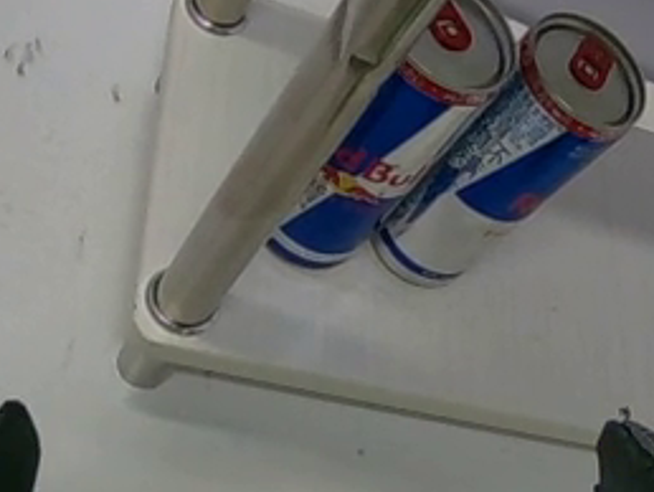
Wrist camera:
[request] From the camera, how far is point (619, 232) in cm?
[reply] 52.9 cm
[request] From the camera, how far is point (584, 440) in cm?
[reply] 46.8 cm
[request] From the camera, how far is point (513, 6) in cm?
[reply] 66.1 cm
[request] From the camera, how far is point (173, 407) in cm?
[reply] 44.7 cm
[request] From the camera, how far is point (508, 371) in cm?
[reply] 45.4 cm
